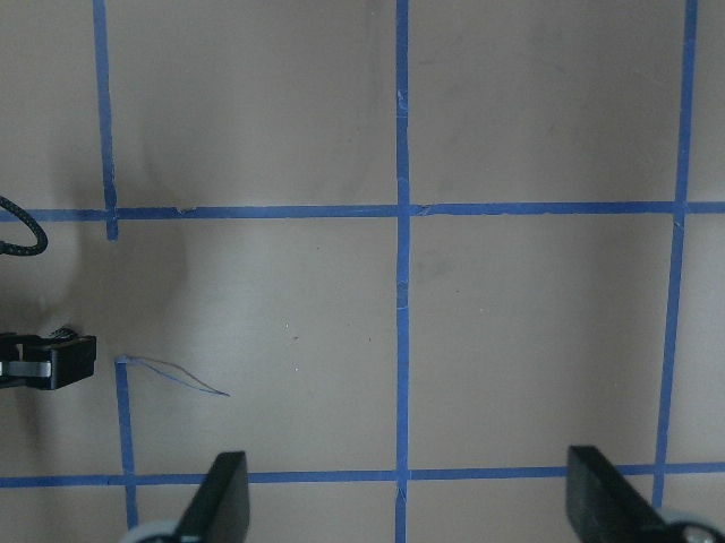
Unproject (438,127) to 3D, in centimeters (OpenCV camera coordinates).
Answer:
(6.2, -12.0, 43.9)

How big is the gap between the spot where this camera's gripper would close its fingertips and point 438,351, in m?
0.310

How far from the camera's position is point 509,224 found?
451mm

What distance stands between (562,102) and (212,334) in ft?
1.169

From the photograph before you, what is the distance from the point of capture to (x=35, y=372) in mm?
349

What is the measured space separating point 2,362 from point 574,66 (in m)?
0.476

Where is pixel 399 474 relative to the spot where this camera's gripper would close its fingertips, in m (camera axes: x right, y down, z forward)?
(0.020, 0.128, 0.320)

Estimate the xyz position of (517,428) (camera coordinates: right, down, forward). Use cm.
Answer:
(13.8, 14.2, 47.7)

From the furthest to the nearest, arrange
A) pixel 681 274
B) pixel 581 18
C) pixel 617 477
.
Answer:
pixel 681 274, pixel 581 18, pixel 617 477

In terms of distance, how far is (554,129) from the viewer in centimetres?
44.1

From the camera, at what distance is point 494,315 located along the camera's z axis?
46.2cm

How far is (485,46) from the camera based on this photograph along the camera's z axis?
1.413 feet

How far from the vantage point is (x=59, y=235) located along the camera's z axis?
44.4cm

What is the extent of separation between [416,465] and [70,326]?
329 millimetres

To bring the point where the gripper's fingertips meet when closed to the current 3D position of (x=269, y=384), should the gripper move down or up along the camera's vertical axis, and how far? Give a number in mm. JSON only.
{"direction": "down", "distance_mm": 42}

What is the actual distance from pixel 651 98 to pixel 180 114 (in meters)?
0.392

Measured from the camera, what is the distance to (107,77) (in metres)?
0.427

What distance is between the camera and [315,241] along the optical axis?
449 mm

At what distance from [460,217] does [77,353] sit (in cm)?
31.5

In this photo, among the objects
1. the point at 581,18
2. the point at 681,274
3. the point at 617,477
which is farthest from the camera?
the point at 681,274

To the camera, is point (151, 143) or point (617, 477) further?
point (151, 143)

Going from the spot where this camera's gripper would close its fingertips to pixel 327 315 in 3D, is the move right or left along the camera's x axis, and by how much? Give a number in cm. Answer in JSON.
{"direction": "left", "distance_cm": 4.4}

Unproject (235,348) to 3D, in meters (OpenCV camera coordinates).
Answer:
(-0.113, 0.068, 0.461)

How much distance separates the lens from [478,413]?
474 mm

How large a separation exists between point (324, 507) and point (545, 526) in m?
0.207

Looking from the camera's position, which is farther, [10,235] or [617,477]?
[10,235]
